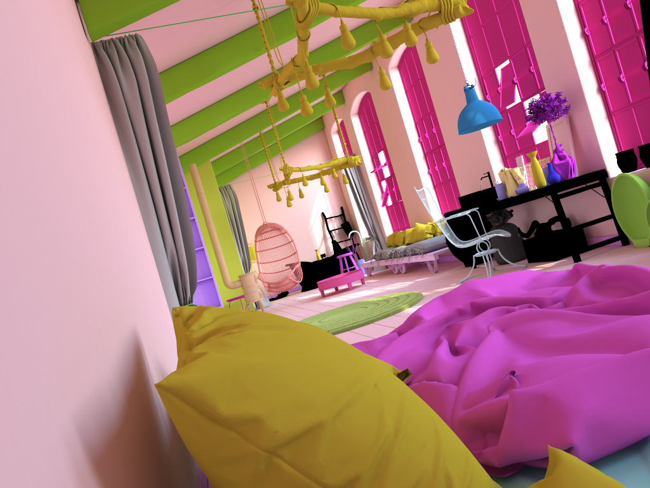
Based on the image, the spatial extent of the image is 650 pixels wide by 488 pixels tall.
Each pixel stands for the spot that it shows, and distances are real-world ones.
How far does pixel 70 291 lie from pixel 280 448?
1.54 feet

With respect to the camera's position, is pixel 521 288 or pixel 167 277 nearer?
pixel 521 288

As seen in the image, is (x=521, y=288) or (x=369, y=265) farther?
(x=369, y=265)

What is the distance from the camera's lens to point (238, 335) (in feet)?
3.38

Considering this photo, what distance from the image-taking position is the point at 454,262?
9.46 meters

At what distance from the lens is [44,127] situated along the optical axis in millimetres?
1236

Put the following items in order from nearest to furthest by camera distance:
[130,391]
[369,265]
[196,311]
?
[130,391]
[196,311]
[369,265]

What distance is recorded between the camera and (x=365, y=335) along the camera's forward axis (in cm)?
511

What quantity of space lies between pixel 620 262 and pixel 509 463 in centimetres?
422

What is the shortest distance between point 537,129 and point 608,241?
325 inches

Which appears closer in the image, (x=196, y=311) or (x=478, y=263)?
(x=196, y=311)

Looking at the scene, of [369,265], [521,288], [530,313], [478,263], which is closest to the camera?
[530,313]

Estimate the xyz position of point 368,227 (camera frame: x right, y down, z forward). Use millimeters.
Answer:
(997, -520, 12912)

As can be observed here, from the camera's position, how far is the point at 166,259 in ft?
12.9

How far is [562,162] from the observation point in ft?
19.1

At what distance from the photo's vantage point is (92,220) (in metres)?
1.54

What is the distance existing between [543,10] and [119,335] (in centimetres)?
607

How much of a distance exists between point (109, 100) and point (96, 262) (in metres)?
3.02

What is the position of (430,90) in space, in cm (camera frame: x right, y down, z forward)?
(165, -249, 879)

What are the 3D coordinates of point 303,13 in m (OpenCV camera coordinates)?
(-0.15, -1.59, 3.77)

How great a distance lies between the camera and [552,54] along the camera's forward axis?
6.05 m

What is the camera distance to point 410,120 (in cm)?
1007

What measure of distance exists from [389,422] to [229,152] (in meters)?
11.4
